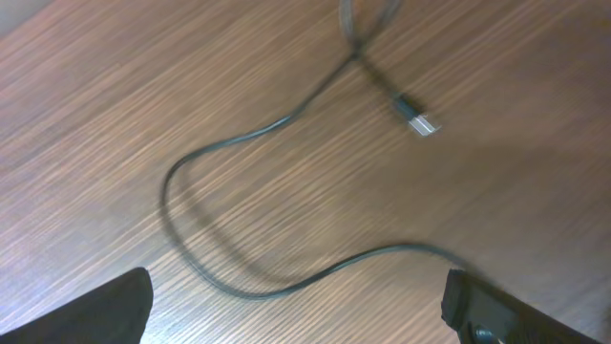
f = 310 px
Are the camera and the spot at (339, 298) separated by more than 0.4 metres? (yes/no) no
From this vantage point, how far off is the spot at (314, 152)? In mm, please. approx. 197 millimetres
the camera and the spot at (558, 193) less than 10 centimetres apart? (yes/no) no
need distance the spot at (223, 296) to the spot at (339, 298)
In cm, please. approx. 6.8 centimetres
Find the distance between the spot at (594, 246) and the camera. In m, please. approx. 0.160 metres
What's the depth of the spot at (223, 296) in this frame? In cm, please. approx. 18.3 centimetres
